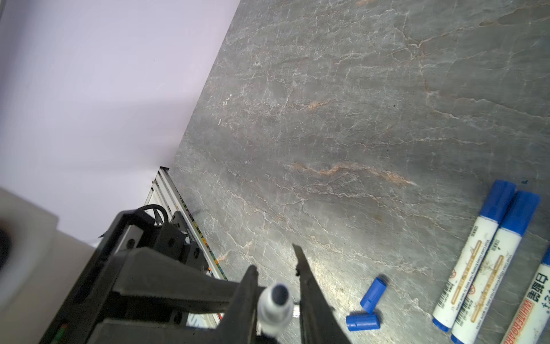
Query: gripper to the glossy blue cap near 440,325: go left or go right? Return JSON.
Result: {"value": "right"}
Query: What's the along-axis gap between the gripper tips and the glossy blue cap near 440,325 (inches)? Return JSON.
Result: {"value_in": 1.3}
